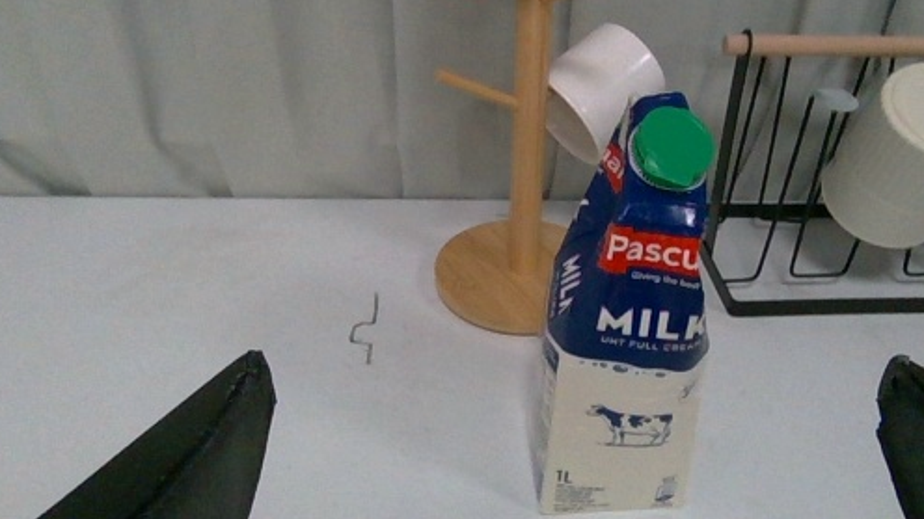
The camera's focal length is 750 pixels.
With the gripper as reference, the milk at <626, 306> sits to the right.
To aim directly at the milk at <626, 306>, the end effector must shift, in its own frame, down.
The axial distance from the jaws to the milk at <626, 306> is 0.155 m.
